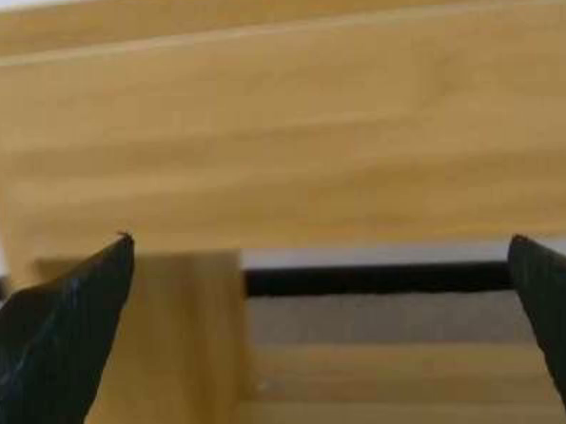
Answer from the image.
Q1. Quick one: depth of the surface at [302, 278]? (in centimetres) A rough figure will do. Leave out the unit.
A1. 99

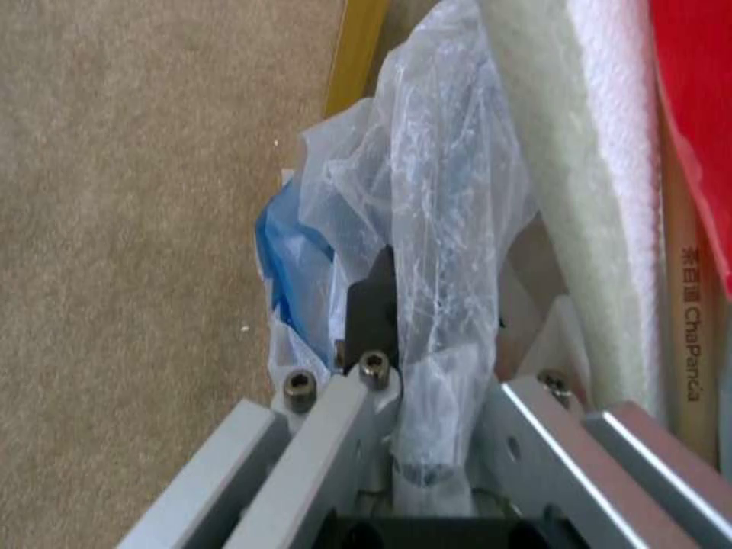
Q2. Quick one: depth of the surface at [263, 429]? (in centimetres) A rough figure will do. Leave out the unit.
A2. 8

